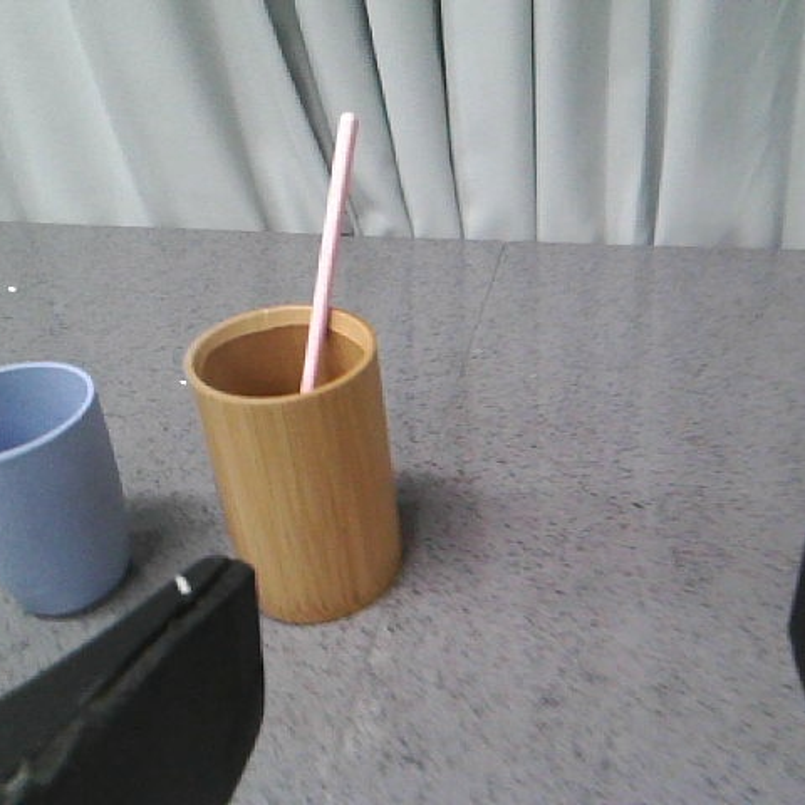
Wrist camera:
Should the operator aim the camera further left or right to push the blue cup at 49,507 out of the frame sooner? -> right
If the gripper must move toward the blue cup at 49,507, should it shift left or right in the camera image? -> left
